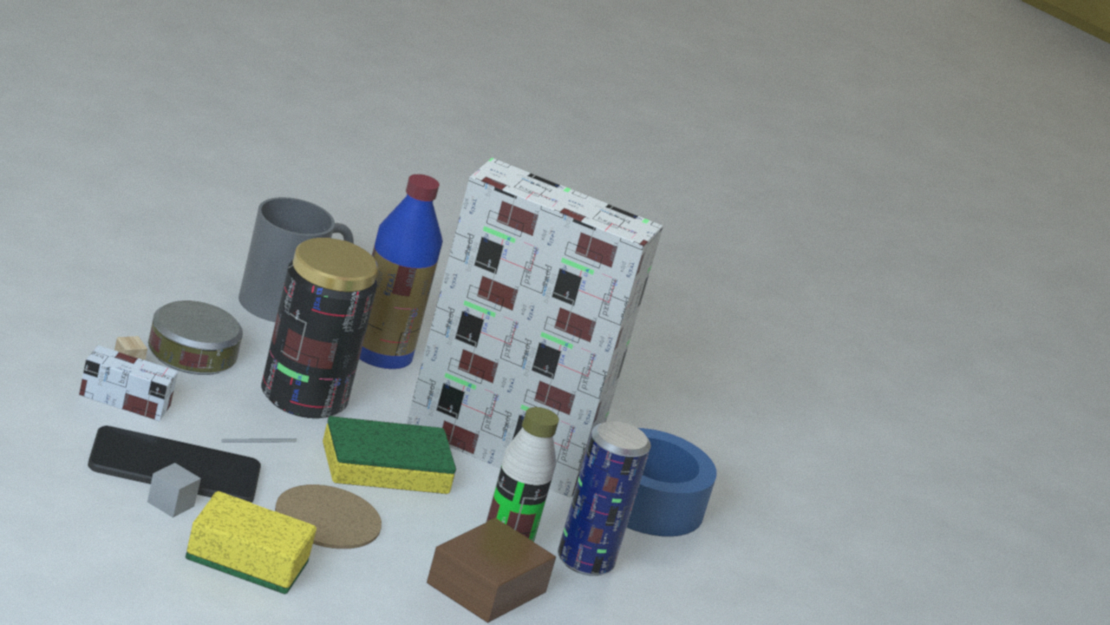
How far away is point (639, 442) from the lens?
108.17 inches

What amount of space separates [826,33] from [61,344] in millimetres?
1458

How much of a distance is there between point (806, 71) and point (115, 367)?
1.360 metres

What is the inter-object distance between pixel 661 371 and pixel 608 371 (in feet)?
1.059

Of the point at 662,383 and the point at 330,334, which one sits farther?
the point at 662,383

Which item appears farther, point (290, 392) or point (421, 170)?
point (421, 170)

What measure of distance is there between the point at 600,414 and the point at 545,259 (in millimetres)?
162

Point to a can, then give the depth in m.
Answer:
(603, 498), 2.751 m

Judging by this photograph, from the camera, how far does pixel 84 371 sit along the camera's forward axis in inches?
111.72

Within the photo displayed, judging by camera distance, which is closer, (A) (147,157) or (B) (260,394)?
(B) (260,394)

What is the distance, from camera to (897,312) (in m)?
3.407

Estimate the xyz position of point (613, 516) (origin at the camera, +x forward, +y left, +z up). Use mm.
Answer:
(2761, -51, -178)

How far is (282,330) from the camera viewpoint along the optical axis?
2882 mm

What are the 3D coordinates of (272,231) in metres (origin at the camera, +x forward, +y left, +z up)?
(3.015, 0.270, 0.077)

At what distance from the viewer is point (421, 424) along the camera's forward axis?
293.1 centimetres

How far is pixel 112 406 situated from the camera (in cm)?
284.7

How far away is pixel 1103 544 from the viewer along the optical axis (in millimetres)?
3069

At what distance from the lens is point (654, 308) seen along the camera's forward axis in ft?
10.745
